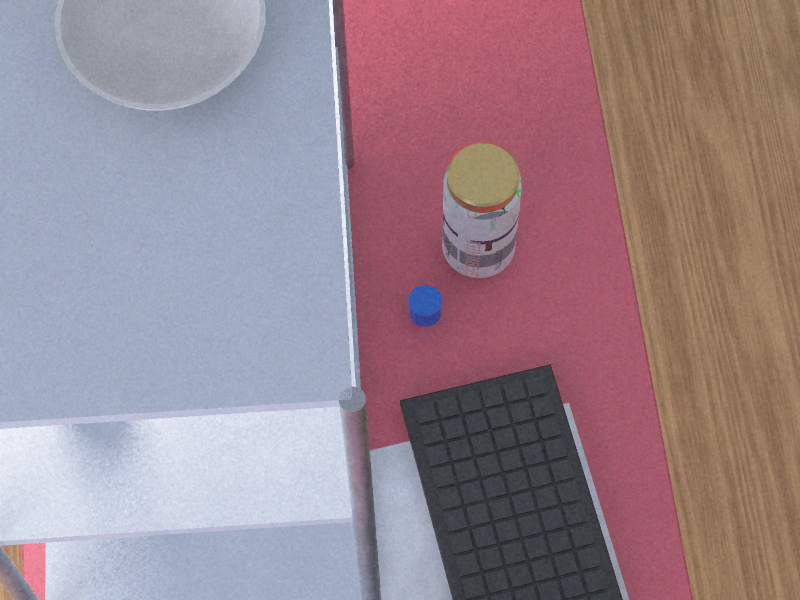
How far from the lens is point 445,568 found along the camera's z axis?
1.51m

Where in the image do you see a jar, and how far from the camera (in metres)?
(481, 209), 1.503 metres

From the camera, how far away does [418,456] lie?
1544 mm

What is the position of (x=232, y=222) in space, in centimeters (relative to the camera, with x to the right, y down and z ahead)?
(-8.7, -4.0, 98.0)

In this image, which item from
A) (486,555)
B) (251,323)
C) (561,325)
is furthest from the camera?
(561,325)

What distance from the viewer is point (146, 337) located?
95.5cm

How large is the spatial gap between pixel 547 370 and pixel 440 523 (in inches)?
6.30

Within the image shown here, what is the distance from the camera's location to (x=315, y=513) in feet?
3.68

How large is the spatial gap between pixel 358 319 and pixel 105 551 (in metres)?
0.37

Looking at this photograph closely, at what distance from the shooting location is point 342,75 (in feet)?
4.99

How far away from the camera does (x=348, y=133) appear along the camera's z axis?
5.279 feet

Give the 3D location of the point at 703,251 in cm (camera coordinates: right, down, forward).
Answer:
(39.6, -6.3, 246.5)

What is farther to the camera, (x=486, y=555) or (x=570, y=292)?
(x=570, y=292)

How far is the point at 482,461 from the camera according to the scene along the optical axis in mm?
1539

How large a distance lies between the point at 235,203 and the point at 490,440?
1.990ft

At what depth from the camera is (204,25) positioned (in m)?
1.02

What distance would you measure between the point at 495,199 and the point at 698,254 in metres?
1.01

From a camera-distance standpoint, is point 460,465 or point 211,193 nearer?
point 211,193
